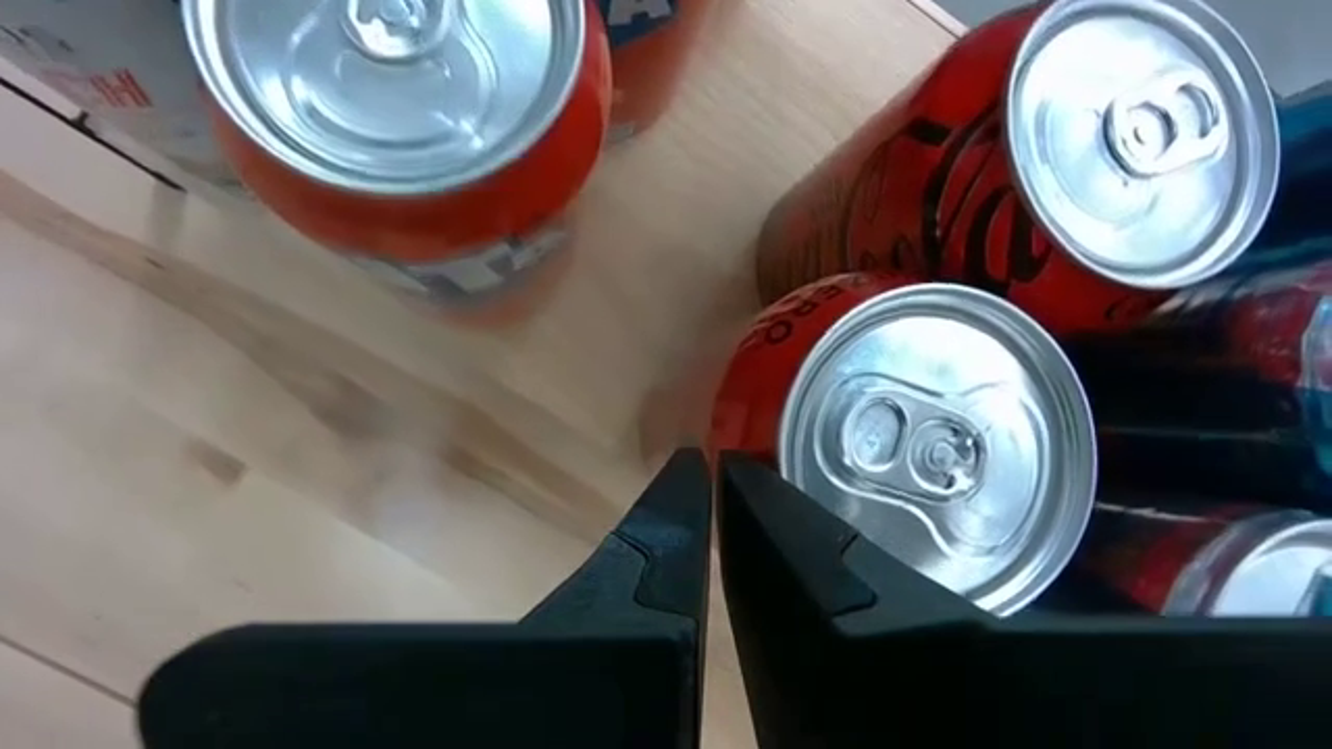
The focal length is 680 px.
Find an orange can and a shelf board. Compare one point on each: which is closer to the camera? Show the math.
Orange can: at (396, 105), depth ~ 9.2 cm
Shelf board: at (313, 417), depth ~ 24.3 cm
Comparison: 9.2 < 24.3
Answer: orange can
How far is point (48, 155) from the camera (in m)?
0.233
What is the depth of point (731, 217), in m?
0.227
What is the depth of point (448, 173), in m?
0.092
